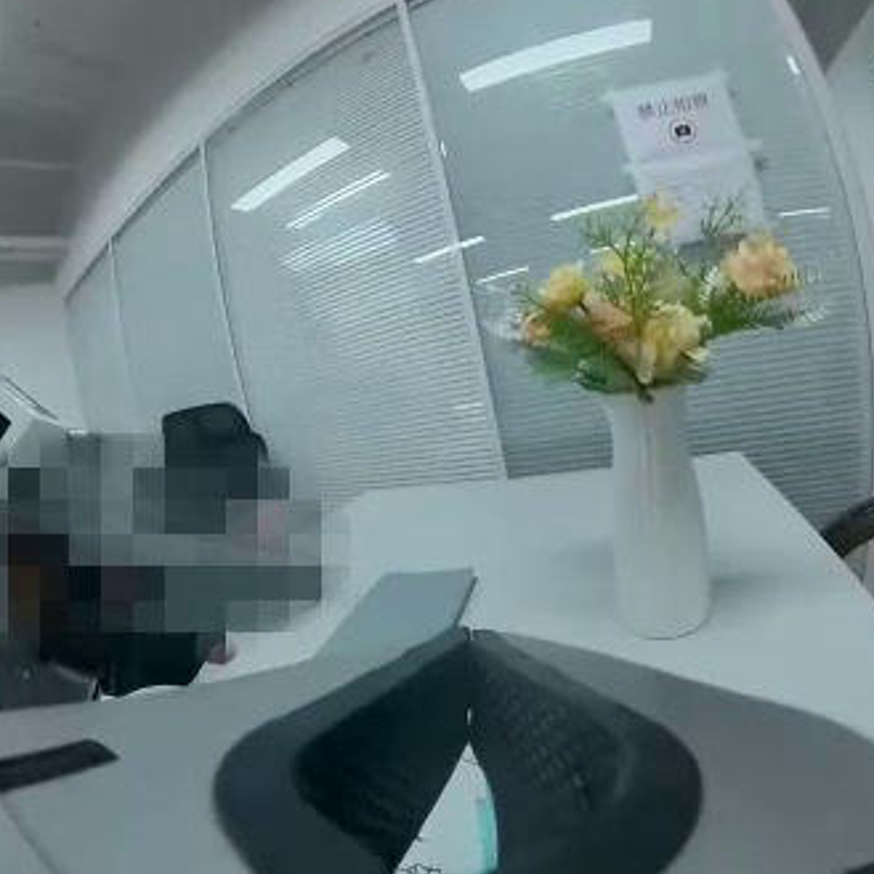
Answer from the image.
The breadth of the shared vase at <662, 519> is about 7.6 cm.
Measured from the camera, the shared vase at <662, 519> is 31.3 cm away.
